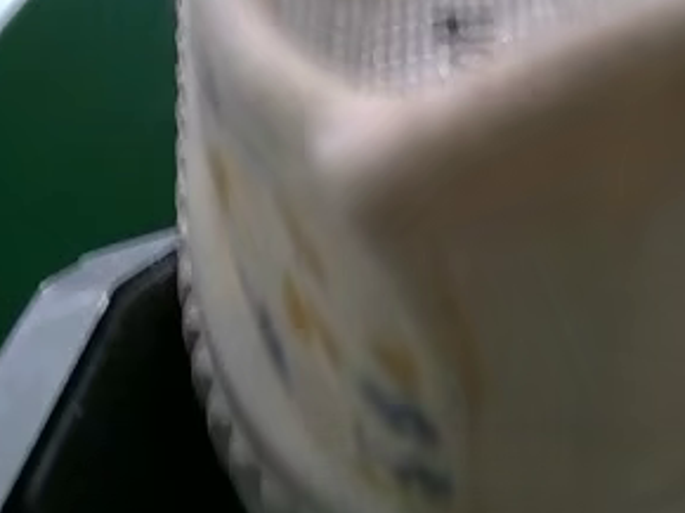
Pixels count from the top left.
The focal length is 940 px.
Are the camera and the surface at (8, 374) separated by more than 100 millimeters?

no

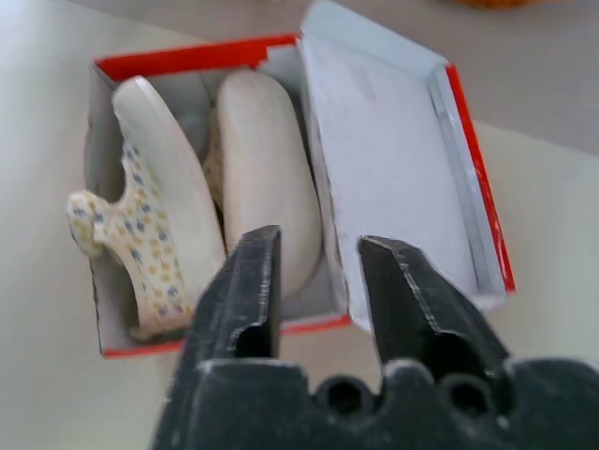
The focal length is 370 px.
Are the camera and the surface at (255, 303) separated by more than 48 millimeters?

yes

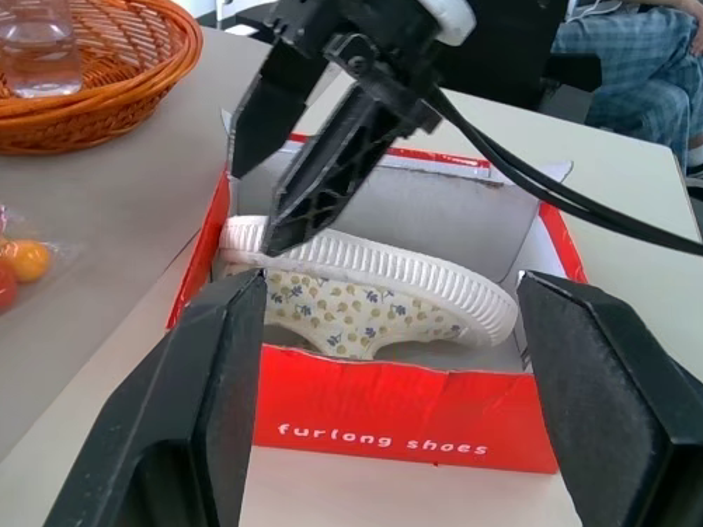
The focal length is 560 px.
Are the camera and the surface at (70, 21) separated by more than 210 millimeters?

yes

